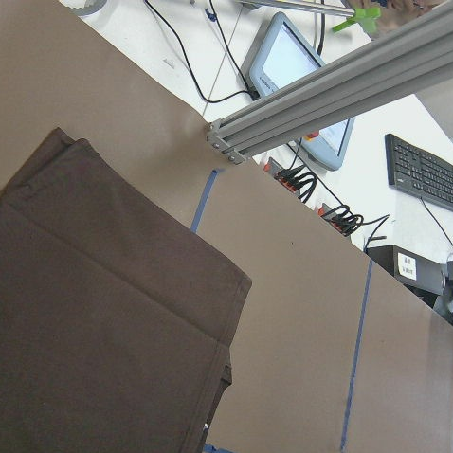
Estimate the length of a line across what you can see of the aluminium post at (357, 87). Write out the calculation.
True span ≈ 6.3 cm
Edges: (345, 56), (366, 111)
Span in pixels = √((366 - 345)² + (111 - 56)²) = 59 px
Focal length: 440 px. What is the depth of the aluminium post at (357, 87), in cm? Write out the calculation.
Distance from the camera = focal length · true span / span in pixels = 440 · 6.3 / 59 = 47.0 cm
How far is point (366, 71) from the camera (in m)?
0.445
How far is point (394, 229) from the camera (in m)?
1.116
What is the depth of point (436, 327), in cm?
96.7
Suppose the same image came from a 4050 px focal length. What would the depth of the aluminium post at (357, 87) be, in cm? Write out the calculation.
Distance from the camera = focal length · true span / span in pixels = 4050 · 6.3 / 59 = 432.5 cm
